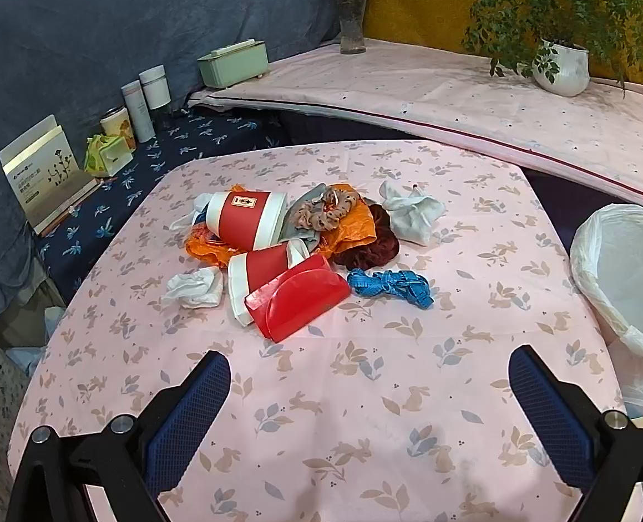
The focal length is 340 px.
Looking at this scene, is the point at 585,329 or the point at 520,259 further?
the point at 520,259

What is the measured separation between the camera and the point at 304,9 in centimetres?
105.3

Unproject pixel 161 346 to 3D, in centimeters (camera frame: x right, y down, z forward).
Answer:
(-17.7, 9.3, 33.9)

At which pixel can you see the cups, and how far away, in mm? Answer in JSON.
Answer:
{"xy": [247, 218], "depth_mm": 384}

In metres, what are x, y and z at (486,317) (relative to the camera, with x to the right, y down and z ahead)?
(0.156, 0.056, 0.296)

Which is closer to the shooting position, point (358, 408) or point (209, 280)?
point (358, 408)

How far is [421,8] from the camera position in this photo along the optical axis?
3.129ft

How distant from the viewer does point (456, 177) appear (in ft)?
1.551

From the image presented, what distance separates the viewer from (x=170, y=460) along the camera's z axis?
2.78 inches

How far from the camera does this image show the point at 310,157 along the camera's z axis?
22.57 inches

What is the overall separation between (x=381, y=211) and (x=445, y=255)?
8.7 centimetres

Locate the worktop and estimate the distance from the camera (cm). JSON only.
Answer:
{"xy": [366, 445], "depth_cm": 23.7}

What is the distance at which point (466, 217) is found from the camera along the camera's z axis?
0.404m

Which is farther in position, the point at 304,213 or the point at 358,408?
the point at 304,213

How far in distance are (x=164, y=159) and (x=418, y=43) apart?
1011 millimetres

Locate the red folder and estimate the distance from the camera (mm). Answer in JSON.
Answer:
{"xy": [299, 298], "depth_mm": 323}

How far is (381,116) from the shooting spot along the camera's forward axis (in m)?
0.604

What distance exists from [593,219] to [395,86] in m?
0.564

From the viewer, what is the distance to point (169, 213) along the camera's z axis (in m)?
0.543

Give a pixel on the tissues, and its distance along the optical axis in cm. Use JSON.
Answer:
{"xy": [194, 287], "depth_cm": 36.2}
